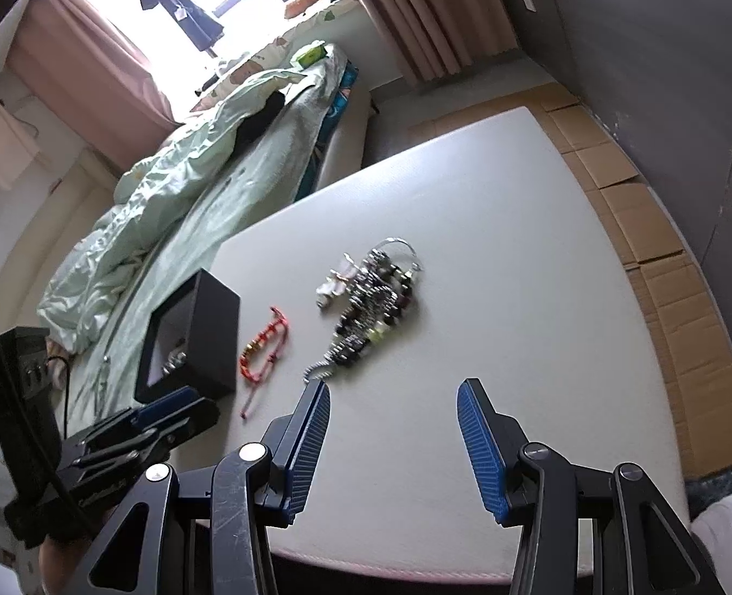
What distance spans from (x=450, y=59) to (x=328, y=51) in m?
0.56

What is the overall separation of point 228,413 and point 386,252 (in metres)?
0.19

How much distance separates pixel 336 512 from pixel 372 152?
4.451ft

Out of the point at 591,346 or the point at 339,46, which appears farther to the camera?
the point at 339,46

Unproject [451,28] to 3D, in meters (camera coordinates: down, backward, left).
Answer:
(-1.210, -1.104, -0.354)

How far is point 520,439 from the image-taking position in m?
0.08

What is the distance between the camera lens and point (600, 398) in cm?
12.1

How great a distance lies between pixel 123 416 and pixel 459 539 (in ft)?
0.78

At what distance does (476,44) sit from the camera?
3.865 ft

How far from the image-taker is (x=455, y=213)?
23.8cm

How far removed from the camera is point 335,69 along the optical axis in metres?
1.10

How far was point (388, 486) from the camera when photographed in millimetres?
157

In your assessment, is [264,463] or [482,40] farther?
[482,40]

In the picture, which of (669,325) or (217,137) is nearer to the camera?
(669,325)

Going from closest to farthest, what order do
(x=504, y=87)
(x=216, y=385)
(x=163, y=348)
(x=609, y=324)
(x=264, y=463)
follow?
(x=264, y=463)
(x=609, y=324)
(x=216, y=385)
(x=163, y=348)
(x=504, y=87)

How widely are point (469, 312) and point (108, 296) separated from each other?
103.3cm

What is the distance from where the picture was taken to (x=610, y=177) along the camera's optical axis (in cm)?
64.2

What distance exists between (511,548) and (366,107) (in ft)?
5.08

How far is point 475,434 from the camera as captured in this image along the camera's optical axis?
0.09 meters

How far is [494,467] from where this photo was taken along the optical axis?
2.84 inches

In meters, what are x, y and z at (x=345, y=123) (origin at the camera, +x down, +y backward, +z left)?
(-0.604, -1.054, 0.080)

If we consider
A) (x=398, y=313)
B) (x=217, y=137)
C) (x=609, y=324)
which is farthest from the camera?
(x=217, y=137)

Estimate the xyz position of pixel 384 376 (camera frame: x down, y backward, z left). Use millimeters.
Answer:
(48, -199, -11)
